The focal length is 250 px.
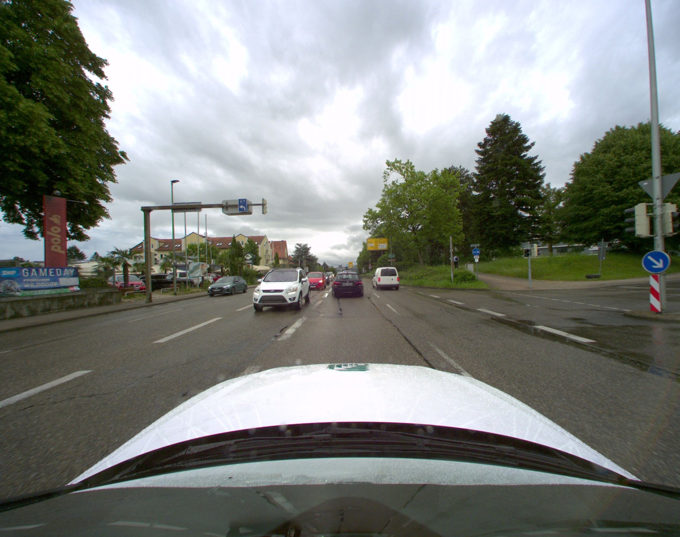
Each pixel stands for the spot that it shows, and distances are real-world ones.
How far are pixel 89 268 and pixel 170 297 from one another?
57.8 feet

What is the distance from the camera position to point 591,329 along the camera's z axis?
19.5 feet

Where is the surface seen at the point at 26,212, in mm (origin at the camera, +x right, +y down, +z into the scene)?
(-20659, -3489, 16520)

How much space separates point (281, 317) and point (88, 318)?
859cm

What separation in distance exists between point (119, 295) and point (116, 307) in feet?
7.75

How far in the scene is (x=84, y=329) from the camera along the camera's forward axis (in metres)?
7.92

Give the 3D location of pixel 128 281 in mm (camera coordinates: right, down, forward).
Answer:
(-14390, 955, 16972)

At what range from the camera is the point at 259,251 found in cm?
7668

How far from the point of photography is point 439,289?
761 inches

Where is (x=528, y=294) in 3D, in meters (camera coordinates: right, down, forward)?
(9.94, 1.47, 13.77)

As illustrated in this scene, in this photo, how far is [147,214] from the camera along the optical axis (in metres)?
14.9

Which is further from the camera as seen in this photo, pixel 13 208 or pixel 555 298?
pixel 13 208

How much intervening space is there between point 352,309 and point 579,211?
3075 centimetres

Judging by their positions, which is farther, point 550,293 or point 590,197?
point 590,197

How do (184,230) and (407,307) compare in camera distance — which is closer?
(407,307)

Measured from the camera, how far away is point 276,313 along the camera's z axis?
9103mm

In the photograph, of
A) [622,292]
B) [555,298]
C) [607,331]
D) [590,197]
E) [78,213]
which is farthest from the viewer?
[590,197]

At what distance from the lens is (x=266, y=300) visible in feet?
30.3

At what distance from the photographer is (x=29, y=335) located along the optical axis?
7388 millimetres

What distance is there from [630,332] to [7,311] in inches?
775

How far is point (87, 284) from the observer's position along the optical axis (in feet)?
43.1

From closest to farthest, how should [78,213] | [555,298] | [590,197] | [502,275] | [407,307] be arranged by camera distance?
[407,307]
[555,298]
[78,213]
[502,275]
[590,197]

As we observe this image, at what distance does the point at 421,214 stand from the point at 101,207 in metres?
24.8
